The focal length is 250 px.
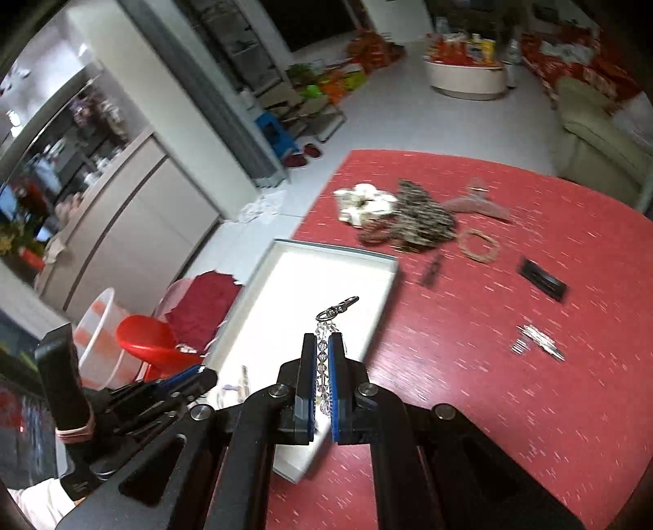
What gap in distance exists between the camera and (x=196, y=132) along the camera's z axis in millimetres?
1148

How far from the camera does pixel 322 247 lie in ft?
1.194

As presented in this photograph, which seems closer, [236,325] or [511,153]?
[236,325]

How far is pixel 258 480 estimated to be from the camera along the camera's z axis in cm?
4.1

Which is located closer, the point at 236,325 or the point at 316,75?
the point at 236,325

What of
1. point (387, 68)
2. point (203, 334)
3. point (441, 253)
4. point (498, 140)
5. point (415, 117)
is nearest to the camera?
point (441, 253)

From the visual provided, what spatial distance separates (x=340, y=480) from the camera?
0.215 meters

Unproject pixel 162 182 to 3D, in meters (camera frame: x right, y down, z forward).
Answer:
(-0.928, -0.566, 1.187)

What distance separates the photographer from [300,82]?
206.8 centimetres

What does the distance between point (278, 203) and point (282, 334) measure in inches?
52.21

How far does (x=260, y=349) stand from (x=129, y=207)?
52.17 inches

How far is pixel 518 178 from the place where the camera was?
1.048 ft

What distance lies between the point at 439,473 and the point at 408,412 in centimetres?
2.5

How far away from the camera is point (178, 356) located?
0.597 meters

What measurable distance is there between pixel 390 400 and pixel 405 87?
2.873 meters

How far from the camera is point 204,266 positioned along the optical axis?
1505mm

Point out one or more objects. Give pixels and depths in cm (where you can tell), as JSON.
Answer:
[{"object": "bead chain", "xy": [323, 359]}, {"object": "tray", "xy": [351, 255], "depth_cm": 34.5}]

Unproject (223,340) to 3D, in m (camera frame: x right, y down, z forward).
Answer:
(-0.147, 0.096, 0.357)
